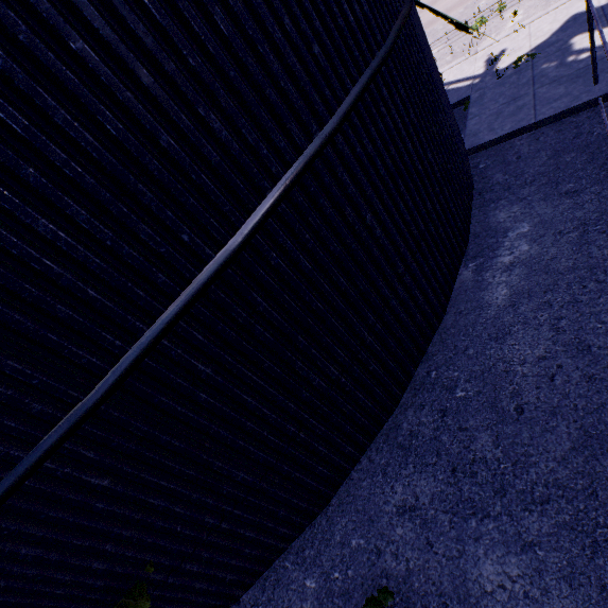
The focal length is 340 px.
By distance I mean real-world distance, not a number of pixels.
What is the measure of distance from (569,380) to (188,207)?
12.7 feet

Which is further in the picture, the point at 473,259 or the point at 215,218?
the point at 473,259

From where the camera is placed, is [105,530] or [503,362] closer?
[105,530]

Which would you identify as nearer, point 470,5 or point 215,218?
point 215,218

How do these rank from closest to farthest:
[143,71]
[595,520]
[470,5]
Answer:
[143,71] < [595,520] < [470,5]

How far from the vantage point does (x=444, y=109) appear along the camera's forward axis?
530cm

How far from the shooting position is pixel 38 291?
211 cm

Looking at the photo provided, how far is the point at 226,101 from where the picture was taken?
2.53 metres

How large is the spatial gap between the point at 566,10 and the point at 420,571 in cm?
1174

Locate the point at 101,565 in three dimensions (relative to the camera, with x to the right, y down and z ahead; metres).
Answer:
(-1.77, 2.28, 2.92)

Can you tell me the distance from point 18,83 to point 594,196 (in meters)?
6.03

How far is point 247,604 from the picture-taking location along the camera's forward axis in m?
3.82

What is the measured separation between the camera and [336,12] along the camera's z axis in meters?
3.22

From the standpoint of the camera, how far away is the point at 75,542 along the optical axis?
274cm

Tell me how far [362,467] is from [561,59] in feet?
28.2

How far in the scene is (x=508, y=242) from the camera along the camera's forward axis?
4898 mm

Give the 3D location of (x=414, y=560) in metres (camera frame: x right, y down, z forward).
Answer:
(1.05, 2.45, 3.15)

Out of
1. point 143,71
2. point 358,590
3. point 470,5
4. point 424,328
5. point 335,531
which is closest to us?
point 143,71

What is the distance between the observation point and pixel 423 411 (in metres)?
4.04

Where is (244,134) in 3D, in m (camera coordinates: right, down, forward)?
(-0.45, -1.29, 2.64)

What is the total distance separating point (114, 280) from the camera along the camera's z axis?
231cm

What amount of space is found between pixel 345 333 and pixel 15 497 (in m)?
2.94

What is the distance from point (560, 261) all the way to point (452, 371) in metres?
1.95
